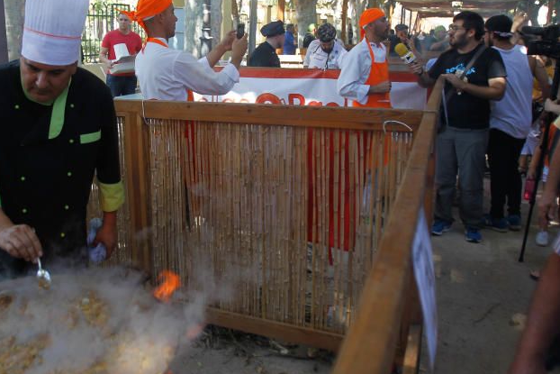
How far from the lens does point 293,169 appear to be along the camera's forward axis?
3.15m

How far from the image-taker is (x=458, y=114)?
522cm

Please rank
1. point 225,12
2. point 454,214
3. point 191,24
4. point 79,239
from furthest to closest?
point 225,12 → point 191,24 → point 454,214 → point 79,239

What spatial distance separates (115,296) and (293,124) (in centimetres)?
144

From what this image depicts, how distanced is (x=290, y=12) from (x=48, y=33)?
39.8 metres

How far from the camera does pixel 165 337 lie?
204 cm

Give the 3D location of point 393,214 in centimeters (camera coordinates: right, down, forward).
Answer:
(29, 7, 137)

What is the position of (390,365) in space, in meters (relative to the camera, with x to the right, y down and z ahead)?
(0.18, 0.29, 0.89)

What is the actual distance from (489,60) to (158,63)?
3.16 m

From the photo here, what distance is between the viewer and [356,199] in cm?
311

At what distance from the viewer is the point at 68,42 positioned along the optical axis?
2059 millimetres

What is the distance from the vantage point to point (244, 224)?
130 inches

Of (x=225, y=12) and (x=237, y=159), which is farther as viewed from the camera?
(x=225, y=12)

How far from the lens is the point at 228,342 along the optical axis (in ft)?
11.9

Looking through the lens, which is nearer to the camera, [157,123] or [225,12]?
[157,123]

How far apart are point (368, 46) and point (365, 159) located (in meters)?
2.58

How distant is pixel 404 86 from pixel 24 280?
4.78 meters

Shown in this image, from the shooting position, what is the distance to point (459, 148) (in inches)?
210

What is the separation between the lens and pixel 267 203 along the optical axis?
3.24m

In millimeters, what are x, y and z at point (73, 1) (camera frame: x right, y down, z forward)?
(-921, -828, 2115)

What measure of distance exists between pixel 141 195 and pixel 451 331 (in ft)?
7.95

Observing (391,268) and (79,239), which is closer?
(391,268)

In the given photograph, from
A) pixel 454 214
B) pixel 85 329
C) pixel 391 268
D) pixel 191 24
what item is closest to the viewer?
pixel 391 268
